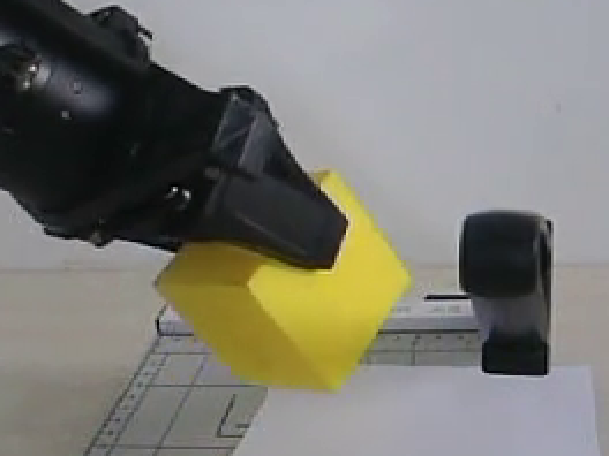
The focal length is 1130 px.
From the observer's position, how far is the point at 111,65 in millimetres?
361

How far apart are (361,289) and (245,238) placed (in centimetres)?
6.5

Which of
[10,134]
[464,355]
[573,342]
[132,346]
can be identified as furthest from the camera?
[132,346]

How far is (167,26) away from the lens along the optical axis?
0.676m

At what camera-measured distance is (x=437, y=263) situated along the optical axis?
27.61 inches

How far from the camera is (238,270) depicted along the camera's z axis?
391 millimetres

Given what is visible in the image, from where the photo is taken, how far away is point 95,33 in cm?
35.8

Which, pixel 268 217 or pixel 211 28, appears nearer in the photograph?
pixel 268 217

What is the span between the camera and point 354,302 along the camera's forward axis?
42.2cm

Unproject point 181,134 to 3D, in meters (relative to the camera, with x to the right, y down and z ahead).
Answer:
(-0.038, -0.029, 0.362)

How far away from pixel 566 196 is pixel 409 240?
99mm

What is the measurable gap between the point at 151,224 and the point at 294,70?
1.015 ft

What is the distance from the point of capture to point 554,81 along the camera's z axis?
64.2 centimetres

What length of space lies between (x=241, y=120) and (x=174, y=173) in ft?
0.088

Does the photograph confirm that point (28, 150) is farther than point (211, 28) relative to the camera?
No

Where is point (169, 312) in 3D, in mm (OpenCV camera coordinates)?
(-68, 43, 580)

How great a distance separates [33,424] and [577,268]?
12.79 inches

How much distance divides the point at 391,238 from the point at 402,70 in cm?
10.7

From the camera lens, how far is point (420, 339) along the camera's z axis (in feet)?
1.746

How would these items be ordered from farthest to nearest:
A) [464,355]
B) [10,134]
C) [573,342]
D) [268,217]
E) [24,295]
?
1. [24,295]
2. [573,342]
3. [464,355]
4. [268,217]
5. [10,134]

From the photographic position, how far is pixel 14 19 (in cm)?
34.7

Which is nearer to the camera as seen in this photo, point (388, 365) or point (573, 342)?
point (388, 365)

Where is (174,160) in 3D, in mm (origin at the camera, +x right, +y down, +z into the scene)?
(-40, -21, 358)
